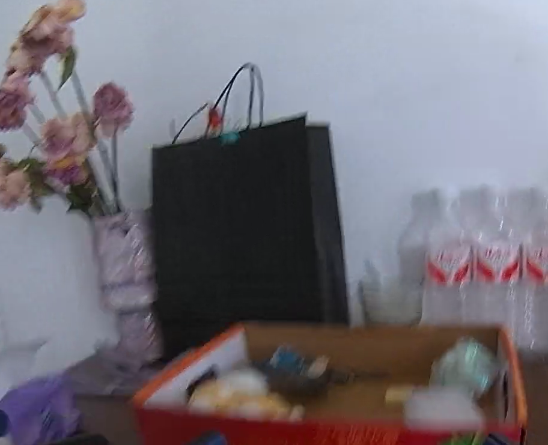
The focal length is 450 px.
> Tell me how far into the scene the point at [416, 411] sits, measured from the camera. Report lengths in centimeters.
Roughly 33.2 cm.
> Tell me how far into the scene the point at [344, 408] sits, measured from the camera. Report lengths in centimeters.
Roughly 42.3 cm.
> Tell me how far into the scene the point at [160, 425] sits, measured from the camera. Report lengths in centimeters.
Roughly 33.8 cm.
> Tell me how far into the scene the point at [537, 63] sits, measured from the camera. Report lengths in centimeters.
Roughly 48.5 cm.
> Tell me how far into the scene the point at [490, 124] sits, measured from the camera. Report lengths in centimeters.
Roughly 51.9 cm.
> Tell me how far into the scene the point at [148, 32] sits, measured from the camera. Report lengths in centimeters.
Roughly 72.8 cm.
